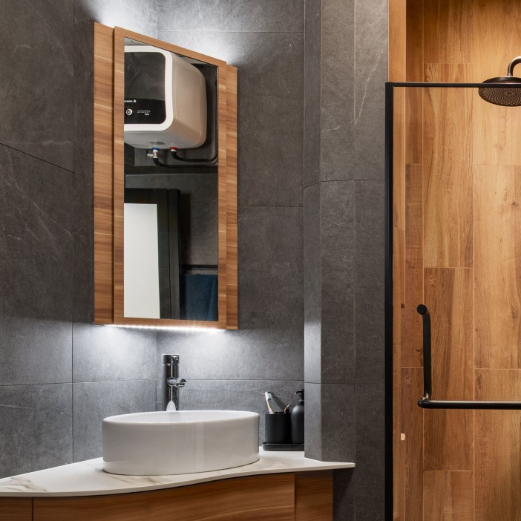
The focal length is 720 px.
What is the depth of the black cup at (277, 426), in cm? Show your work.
Edge pixels: (276, 412), (276, 444)
Real size ≈ 11.3 cm
Size in pixels = 444 − 412 = 32 px
Distance from the camera = focal length × real size ÷ size in pixels = 720 × 11.3 ÷ 32 = 254.3 cm
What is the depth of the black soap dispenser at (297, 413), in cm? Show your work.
Edge pixels: (297, 389), (296, 445)
Real size ≈ 19.0 cm
Size in pixels = √((297 − 296)² + (445 − 389)²) = 56 px
Distance from the camera = focal length × real size ÷ size in pixels = 720 × 19.0 ÷ 56 = 244.3 cm
